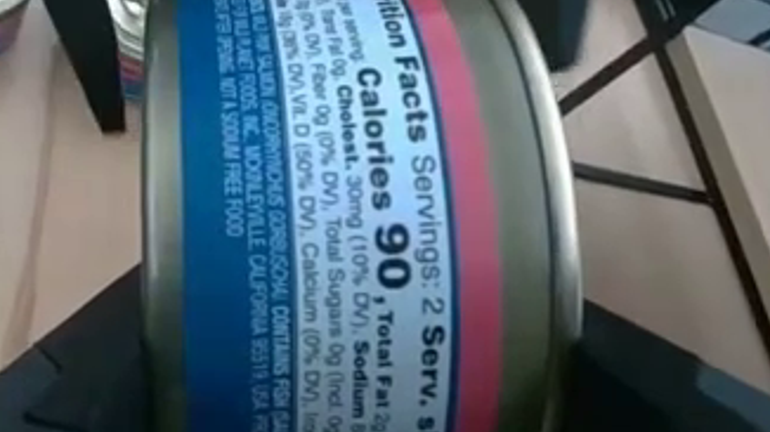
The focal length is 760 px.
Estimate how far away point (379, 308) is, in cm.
7.8
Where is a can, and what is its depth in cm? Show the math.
Pixel: (362, 289)
Opposite edges: (144, 257), (574, 249)
Size in the image = √((574 − 144)² + (257 − 249)²) = 430 px
Real size ≈ 4.5 cm
Depth = focal length × real size / size in the image = 760 × 4.5 / 430 = 8.0 cm
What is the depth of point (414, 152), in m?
0.08
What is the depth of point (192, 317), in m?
0.08
